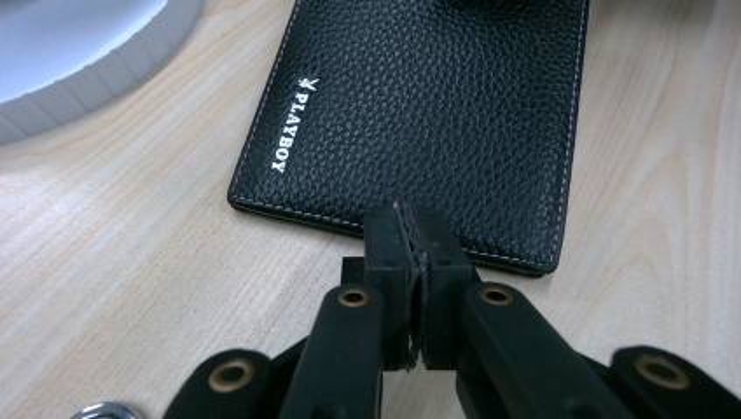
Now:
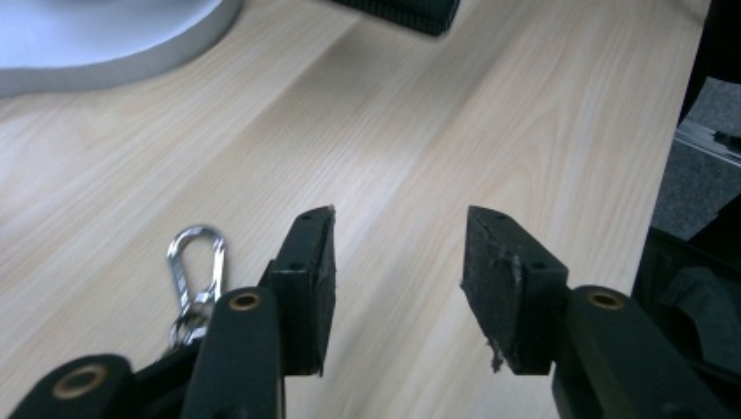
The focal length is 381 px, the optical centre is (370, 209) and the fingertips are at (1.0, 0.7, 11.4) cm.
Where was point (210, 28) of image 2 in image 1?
[153, 45]
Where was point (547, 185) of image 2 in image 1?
[688, 288]
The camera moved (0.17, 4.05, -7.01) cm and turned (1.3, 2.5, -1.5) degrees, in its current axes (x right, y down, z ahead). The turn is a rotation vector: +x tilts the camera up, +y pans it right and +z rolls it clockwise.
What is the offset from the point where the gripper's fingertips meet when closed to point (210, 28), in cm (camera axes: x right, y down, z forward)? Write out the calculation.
Same point in image 1: (153, 45)
Lens distortion: small
Without the rotation = (153, 45) rotated by (-1.3, -2.5, 1.5) degrees = (137, 45)
Shift in x = 137 - 210 = -73 px
Pixels from centre = 137 - 370 = -233 px
Depth = (focal length · move right - pixels from centre · move ahead) / shift = (381 · 0.17 - (-233) · (-7.01)) / (-73) = (64.77 - 1633.33) / (-73) = -1568.56 / (-73) = 21.5 cm
Right of the camera = (x - centre x) · depth / focal length = (210 - 370) · 21.5 / 381 = -9.0 cm
Down from the camera = (y - centre y) · depth / focal length = (28 - 209) · 21.5 / 381 = -10.2 cm
From the fingertips = (right, down, depth) - fingertips = (-9.0, -10.2, 21.5) - (1.0, 0.7, 11.4) = (-10.0, -10.9, 10.1) cm
Between the fingers? no
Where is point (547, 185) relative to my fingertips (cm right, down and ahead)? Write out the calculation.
Same point in image 1: (688, 288)
Lens distortion: small
Without the rotation = (688, 288) rotated by (-1.3, -2.5, 1.5) degrees = (660, 302)
Shift in y = 302 - 185 = 117 px
Pixels from centre = 302 - 209 = 93 px
Depth = (focal length · move down - pixels from centre · move ahead) / shift = (381 · 4.05 - 93 · (-7.01)) / 117 = (1543.05 - (-651.93)) / 117 = 2194.98 / 117 = 18.8 cm
Right of the camera = (x - centre x) · depth / focal length = (547 - 370) · 18.8 / 381 = 8.7 cm
Down from the camera = (y - centre y) · depth / focal length = (185 - 209) · 18.8 / 381 = -1.2 cm
From the fingertips = (right, down, depth) - fingertips = (8.7, -1.2, 18.8) - (1.0, 0.7, 11.4) = (7.7, -1.9, 7.4) cm
Between the fingers? no
